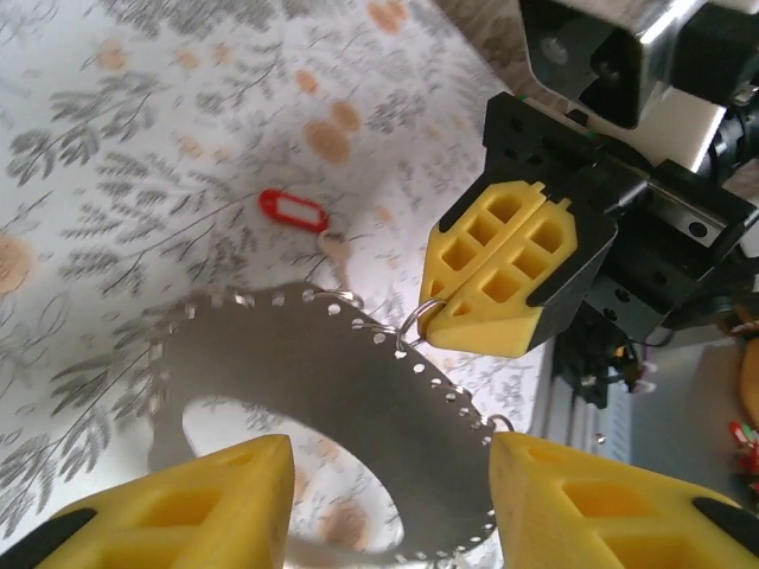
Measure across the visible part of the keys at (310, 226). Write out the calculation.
Real span ≈ 6.7 cm
Edges: (272, 188), (347, 262)
Span in pixels = √((347 − 272)² + (262 − 188)²) = 105 px
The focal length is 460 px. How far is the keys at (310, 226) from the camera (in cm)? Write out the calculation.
Distance = focal length × real span ÷ span in pixels = 460 × 6.7 ÷ 105 = 29.4 cm
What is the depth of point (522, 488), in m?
0.073
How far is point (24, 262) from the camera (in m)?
0.194
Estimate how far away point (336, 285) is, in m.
0.294
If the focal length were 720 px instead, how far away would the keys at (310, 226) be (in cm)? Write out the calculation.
Distance = focal length × real span ÷ span in pixels = 720 × 6.7 ÷ 105 = 45.9 cm
